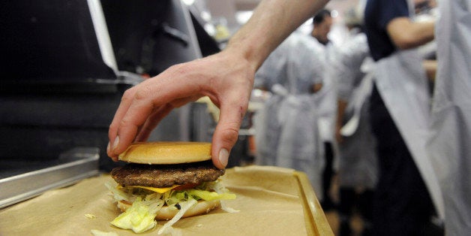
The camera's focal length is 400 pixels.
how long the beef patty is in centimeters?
11.2 centimetres
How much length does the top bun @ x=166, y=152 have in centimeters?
9.0 centimetres
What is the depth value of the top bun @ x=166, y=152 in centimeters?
39.2 centimetres
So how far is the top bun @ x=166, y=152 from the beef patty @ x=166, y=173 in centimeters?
2.1 centimetres
